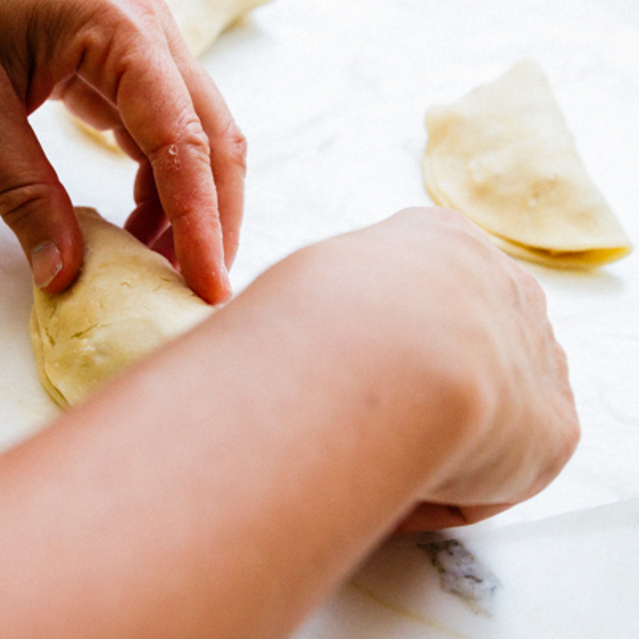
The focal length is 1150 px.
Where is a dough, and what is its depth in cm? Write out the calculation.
Position in the image: (520, 174)
Opposite edges: (456, 102), (601, 263)
Size in pixels = √((601 − 456)² + (263 − 102)²) = 217 px
Real size ≈ 9.0 cm
Distance from the camera = focal length × real size ÷ size in pixels = 1150 × 9.0 ÷ 217 = 47.7 cm
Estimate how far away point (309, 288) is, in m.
0.248
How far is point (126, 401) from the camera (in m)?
0.229
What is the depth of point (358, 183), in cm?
48.6
